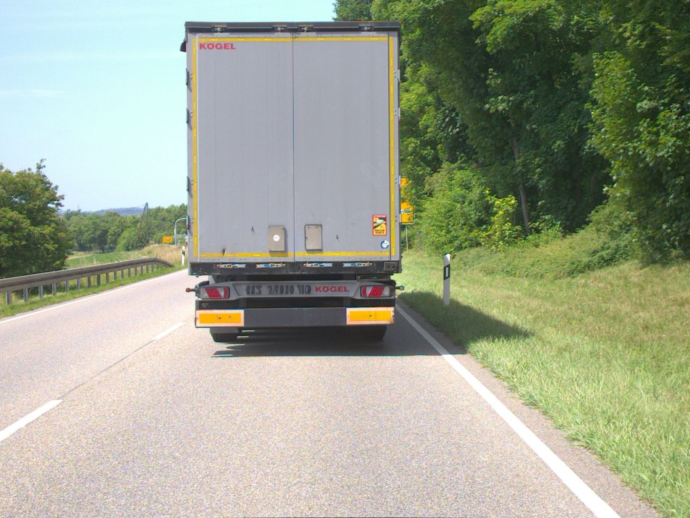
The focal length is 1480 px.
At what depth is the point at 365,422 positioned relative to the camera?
11.8 metres

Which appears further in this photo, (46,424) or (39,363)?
(39,363)

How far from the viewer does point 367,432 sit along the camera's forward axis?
11.2 meters

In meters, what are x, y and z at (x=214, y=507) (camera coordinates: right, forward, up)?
(-0.72, 8.20, -1.37)

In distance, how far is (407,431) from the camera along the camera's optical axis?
1128 centimetres

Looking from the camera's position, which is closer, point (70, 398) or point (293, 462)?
point (293, 462)

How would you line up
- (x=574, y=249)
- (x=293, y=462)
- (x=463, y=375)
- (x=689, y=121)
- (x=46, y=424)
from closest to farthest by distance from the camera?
1. (x=293, y=462)
2. (x=46, y=424)
3. (x=463, y=375)
4. (x=689, y=121)
5. (x=574, y=249)

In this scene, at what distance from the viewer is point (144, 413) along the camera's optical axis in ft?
40.7

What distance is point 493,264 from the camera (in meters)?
51.5

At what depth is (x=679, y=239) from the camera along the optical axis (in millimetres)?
36097

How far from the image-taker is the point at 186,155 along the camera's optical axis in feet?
55.2

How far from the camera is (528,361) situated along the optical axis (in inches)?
618

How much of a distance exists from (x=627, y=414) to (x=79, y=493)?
480cm

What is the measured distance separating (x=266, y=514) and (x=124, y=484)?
1314mm

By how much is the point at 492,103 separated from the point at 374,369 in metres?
36.3

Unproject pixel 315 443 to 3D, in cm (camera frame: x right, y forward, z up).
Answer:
(-21, 1064, -132)

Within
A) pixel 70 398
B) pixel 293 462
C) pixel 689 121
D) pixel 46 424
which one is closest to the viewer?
pixel 293 462

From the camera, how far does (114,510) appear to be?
26.7 feet

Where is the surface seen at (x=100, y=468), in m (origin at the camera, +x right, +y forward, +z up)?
(-1.59, 9.58, -1.35)

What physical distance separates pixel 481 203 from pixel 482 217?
3.34m

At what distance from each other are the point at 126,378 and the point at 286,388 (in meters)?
1.98

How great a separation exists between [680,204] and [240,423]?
2512 centimetres
